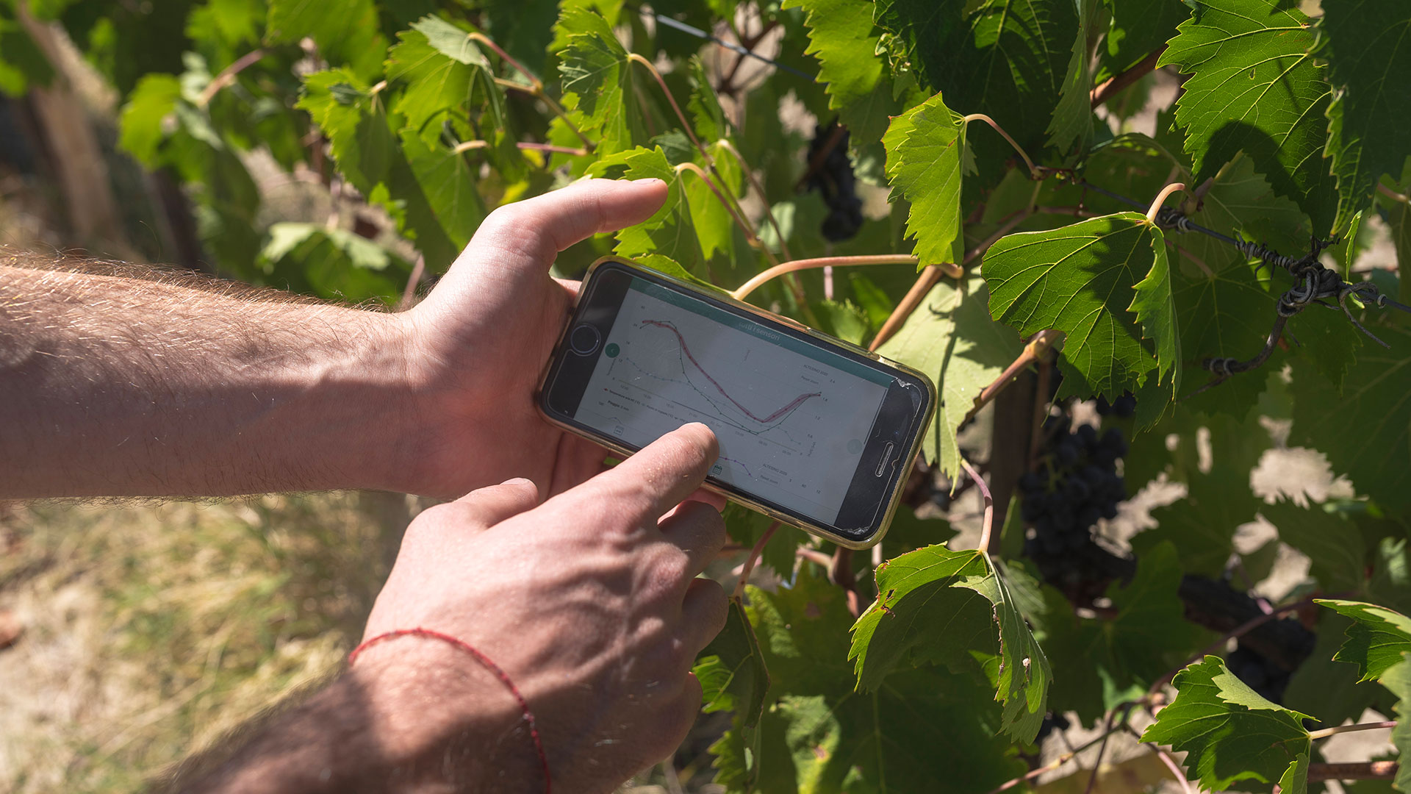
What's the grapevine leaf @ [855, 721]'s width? 11.5 centimeters
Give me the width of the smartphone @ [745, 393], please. 7.2 centimeters
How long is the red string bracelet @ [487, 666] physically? 6.1 centimeters
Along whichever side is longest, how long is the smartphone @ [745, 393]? 14.6 centimeters
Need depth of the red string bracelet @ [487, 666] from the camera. 30.8 centimeters
